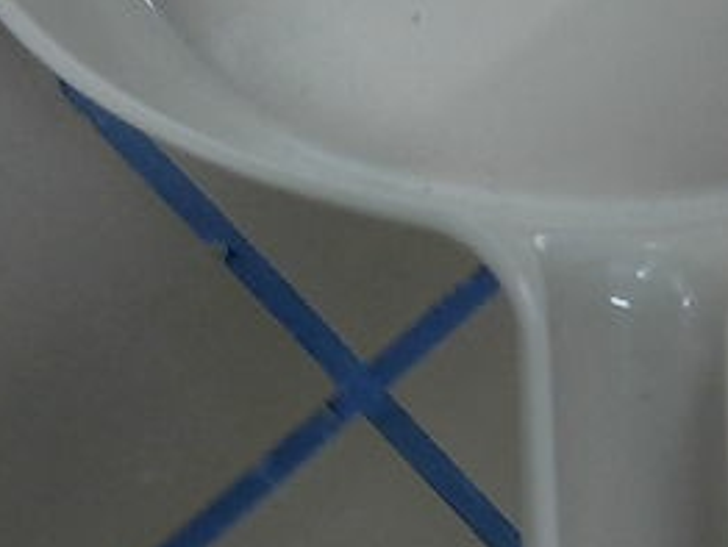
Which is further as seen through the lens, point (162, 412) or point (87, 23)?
point (162, 412)

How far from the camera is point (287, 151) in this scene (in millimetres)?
218

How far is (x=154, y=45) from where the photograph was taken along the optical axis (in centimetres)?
22.7

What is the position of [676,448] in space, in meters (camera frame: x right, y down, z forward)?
(0.039, 0.022, 0.156)

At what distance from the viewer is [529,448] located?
16.2 centimetres

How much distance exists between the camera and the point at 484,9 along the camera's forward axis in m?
0.227

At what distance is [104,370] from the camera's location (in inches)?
15.50

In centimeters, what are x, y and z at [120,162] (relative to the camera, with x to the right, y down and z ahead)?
(-7.0, -3.2, 39.1)

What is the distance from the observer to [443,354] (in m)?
0.388

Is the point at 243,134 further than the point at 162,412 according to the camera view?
No

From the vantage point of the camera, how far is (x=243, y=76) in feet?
0.758

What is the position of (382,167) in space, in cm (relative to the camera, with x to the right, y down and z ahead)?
(0.3, -1.8, 22.4)

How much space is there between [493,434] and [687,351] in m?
0.231

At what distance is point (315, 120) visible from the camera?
228 millimetres

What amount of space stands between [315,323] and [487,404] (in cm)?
5.7

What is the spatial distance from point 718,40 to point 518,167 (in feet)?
0.135

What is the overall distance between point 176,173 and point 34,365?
0.070 m

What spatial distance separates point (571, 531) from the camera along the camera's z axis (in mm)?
155

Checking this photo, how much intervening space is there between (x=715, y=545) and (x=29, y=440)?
0.282 m
